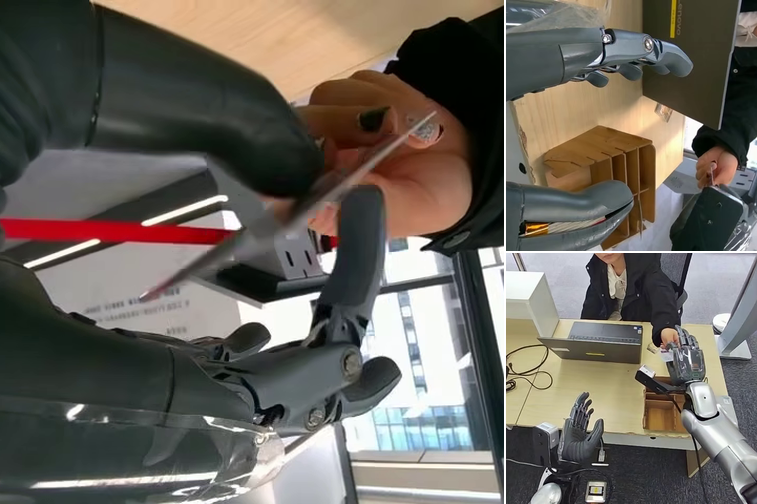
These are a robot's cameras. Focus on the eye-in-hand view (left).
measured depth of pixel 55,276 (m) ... 4.44
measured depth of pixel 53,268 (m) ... 4.44
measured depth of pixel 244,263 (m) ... 1.36
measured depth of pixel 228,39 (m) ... 0.50
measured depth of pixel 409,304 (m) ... 3.66
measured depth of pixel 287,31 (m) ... 0.50
